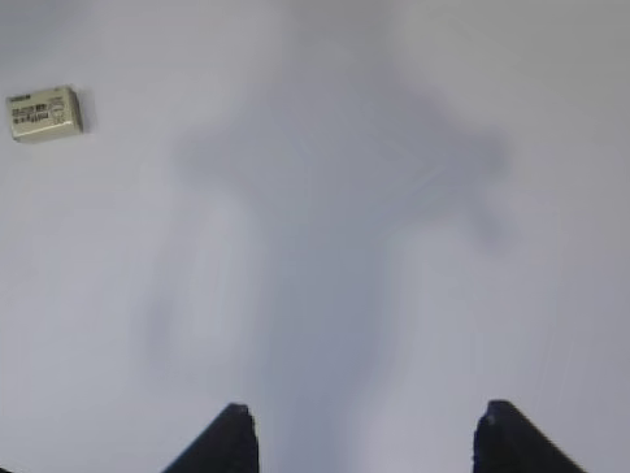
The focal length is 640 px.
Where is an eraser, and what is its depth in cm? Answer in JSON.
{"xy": [46, 115], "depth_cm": 32.7}
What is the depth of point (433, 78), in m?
0.337
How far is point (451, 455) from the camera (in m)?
0.332
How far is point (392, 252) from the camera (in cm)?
33.5
